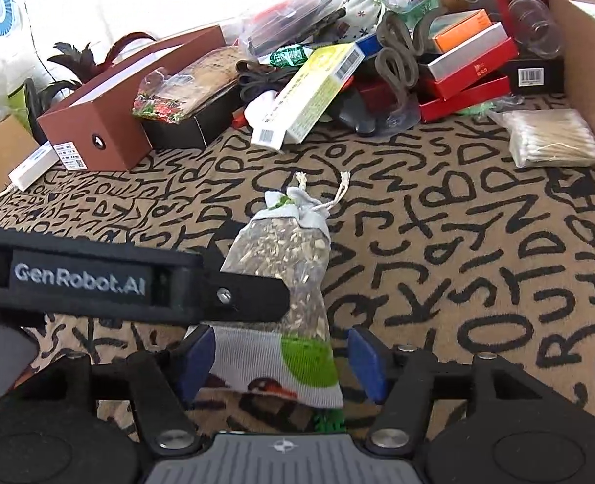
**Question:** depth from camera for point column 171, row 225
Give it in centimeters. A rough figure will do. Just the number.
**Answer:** 31

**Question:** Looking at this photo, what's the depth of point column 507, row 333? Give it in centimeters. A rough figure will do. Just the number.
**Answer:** 17

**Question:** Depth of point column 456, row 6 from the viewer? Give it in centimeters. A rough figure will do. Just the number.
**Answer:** 32

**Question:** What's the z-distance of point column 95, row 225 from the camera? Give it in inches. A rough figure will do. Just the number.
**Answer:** 14

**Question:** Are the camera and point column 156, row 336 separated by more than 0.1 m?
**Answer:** Yep

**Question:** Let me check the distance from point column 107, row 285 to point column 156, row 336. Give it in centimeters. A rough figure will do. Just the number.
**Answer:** 16

